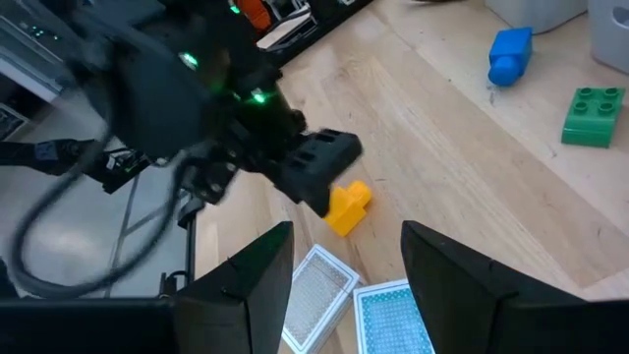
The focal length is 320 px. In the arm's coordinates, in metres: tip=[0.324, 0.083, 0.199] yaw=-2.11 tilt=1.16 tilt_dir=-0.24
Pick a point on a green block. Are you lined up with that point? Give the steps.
Green block: pixel (597, 102)
Spot straight below the gripper: (477, 346)
Gap right in the picture ≈ 0.151 m
Gap up in the picture ≈ 0.164 m
Picture right, in the arm's axes = (cos(yaw), sin(yaw)) = (cos(-2.11), sin(-2.11)) = (-0.513, -0.858)
Picture up, in the arm's axes = (-sin(yaw), cos(yaw)) = (0.858, -0.513)
Move = gap right · picture right + gap up · picture up = 0.151 · (-0.513, -0.858) + 0.164 · (0.858, -0.513) = (0.063, -0.214) m
Goal = tip + move = (0.324, 0.083) + (0.063, -0.214) = (0.387, -0.131) m
Length of the move = √(0.063² + (-0.214)²) = 0.223 m
Lined up (within 0.02 m)? 0.223 ≥ 0.02, so no
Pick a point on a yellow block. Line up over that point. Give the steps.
Yellow block: pixel (348, 201)
Spot straight below the gripper: (477, 346)
Gap right in the picture ≈ -0.076 m
Gap up in the picture ≈ 0.140 m
Picture right, in the arm's axes = (cos(yaw), sin(yaw)) = (cos(-2.11), sin(-2.11)) = (-0.513, -0.858)
Picture up, in the arm's axes = (-sin(yaw), cos(yaw)) = (0.858, -0.513)
Move = gap right · picture right + gap up · picture up = -0.076 · (-0.513, -0.858) + 0.140 · (0.858, -0.513) = (0.159, -0.007) m
Goal = tip + move = (0.324, 0.083) + (0.159, -0.007) = (0.483, 0.076) m
Length of the move = √(0.159² + (-0.007)²) = 0.159 m
Lined up before moving (within 0.02 m)? 0.159 ≥ 0.02, so no
